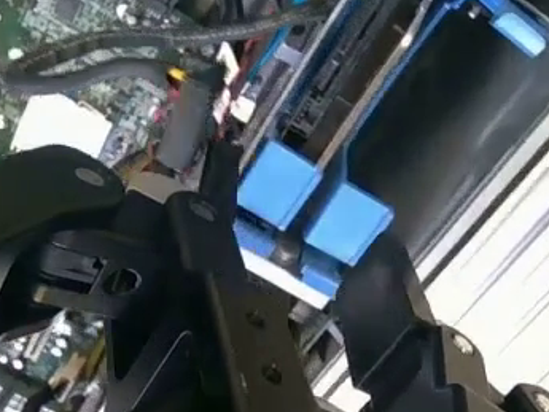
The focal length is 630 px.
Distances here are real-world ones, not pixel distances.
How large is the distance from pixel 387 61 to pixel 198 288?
0.421ft

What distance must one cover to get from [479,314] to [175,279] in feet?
1.152

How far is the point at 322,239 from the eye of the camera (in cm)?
22.2

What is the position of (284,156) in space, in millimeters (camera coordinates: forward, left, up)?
(209, -3, 16)

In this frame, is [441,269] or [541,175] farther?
[541,175]

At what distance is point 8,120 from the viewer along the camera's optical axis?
0.360 m

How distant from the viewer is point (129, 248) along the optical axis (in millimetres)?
102

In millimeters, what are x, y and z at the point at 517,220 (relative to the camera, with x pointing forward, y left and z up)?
(381, -148, -9)

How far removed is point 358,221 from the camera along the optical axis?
217mm

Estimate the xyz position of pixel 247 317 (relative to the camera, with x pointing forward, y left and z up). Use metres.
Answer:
(0.091, 0.004, -0.016)

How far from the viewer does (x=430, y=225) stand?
0.221m

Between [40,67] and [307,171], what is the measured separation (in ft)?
0.286

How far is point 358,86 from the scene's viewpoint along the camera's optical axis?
20.2 cm

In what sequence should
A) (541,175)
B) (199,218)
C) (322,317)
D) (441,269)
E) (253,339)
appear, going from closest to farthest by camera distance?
(253,339)
(199,218)
(441,269)
(322,317)
(541,175)

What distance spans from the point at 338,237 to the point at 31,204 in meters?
0.141

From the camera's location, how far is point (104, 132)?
1.163 feet

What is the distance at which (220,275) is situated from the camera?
0.097 m

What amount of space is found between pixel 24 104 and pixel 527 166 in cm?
27.4

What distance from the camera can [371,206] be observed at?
0.214m

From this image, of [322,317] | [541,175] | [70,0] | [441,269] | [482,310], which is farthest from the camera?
[482,310]

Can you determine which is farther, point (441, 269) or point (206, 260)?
point (441, 269)

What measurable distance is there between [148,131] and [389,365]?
0.844 feet
